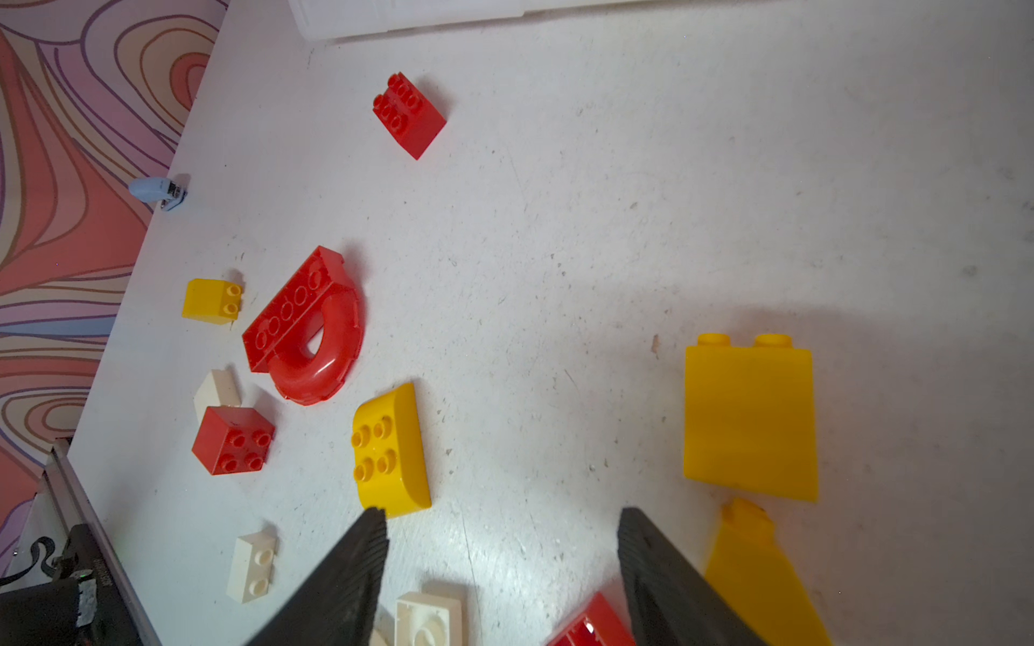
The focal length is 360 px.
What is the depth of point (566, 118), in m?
0.20
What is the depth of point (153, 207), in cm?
56.5
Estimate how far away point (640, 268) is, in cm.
16.4
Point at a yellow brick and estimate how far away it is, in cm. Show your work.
Pixel: (389, 472)
Edges: (355, 457), (422, 447)
Apparent size = √((422 - 355)² + (457 - 447)²) = 68 px
Actual size ≈ 3.7 cm
Depth = focal length · actual size / apparent size = 360 · 3.7 / 68 = 19.6 cm
